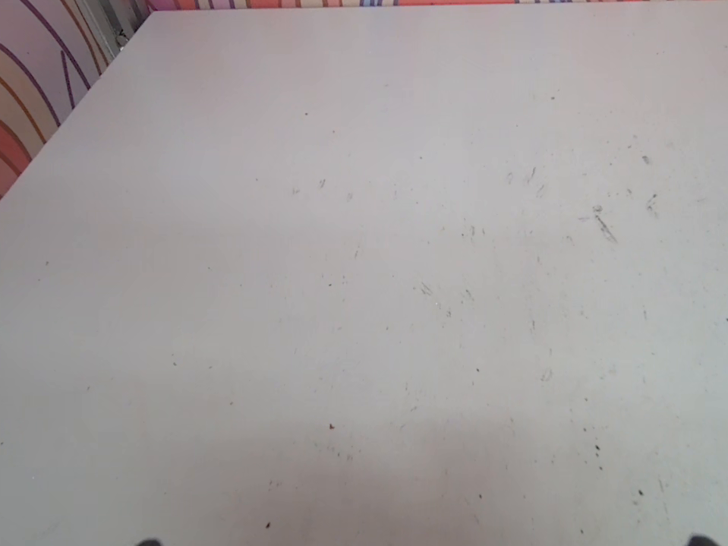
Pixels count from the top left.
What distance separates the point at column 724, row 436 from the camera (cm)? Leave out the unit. 15.8
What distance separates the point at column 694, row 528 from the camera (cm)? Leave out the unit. 14.4
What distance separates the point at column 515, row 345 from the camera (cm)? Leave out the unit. 19.2
